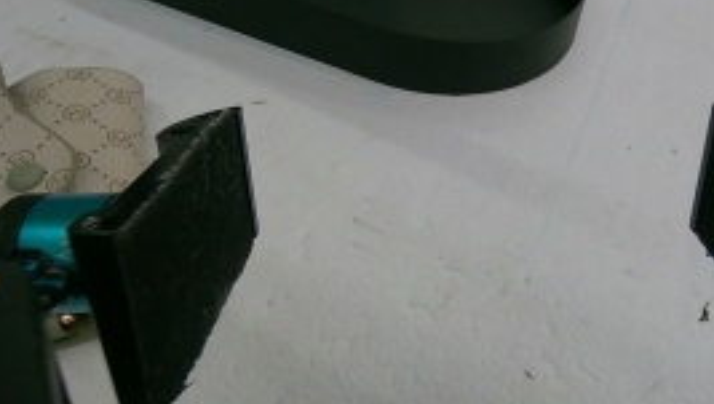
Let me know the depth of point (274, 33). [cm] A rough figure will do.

28 centimetres

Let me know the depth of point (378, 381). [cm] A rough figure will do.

18 centimetres

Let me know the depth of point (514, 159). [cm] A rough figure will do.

24 centimetres

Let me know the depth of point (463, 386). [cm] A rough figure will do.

18 centimetres

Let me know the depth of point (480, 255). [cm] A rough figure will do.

21 centimetres

